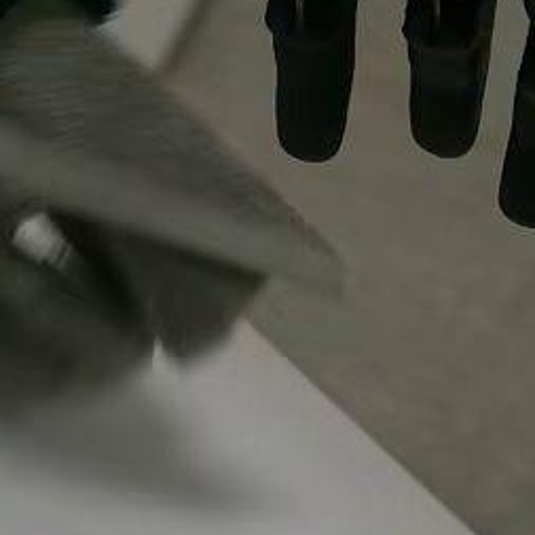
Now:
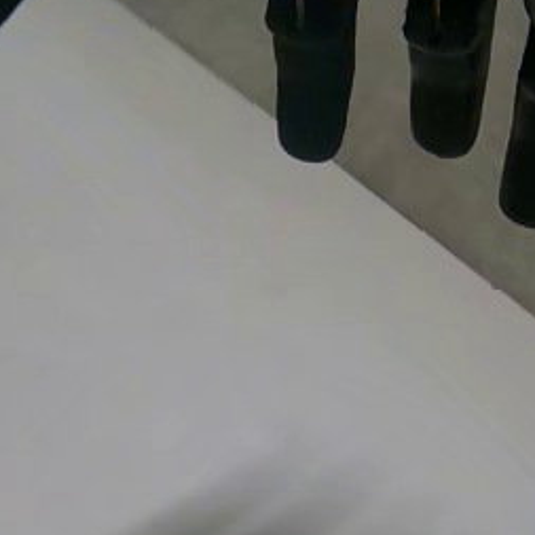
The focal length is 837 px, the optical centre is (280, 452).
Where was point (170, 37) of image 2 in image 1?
[308, 376]
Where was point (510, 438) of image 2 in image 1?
out of view
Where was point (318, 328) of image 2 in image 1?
out of view
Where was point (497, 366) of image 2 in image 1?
out of view
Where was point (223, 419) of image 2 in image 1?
out of view
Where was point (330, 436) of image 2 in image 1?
out of view
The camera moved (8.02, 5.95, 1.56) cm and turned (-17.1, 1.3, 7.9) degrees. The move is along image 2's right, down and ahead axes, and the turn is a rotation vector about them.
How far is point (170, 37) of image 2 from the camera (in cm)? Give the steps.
Match in image 1: (308, 376)
Lens distortion: small
With the camera's turn undone = (308, 376) rotated by (17.1, -1.3, -7.9) degrees = (261, 108)
Parallax in x = 261 - 170 = 91 px
Pixels from centre = 261 - 280 = -19 px
Depth = (focal length * move right - pixels from centre * move ahead) / parallax = (837 * 8.02 - (-19) * 1.56) / 91 = (6712.74 - (-29.64)) / 91 = 6742.38 / 91 = 74.1 cm
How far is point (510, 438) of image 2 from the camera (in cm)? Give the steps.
Match in image 1: out of view, so can't triangulate
Depth ≈ 44.7 cm
